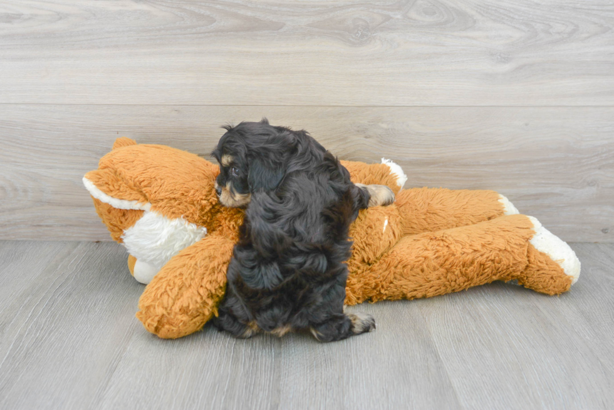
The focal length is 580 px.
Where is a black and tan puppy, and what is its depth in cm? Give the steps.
Position in the image: (289, 234)
Edge pixels: (277, 127), (300, 328)
Apparent span = sqrt((300 - 277)^2 + (328 - 127)^2) = 202 px
Physical span ≈ 23.3 cm
Depth = focal length * physical span / apparent span = 580 * 23.3 / 202 = 66.9 cm
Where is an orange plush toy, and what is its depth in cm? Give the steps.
Position in the image: (380, 235)
Edge pixels: (106, 224), (576, 258)
Apparent span = sqrt((576 - 106)^2 + (258 - 224)^2) = 471 px
Physical span ≈ 61.6 cm
Depth = focal length * physical span / apparent span = 580 * 61.6 / 471 = 75.9 cm
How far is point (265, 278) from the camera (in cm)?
64.7
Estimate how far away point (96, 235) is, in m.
0.948
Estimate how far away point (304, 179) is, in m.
0.662
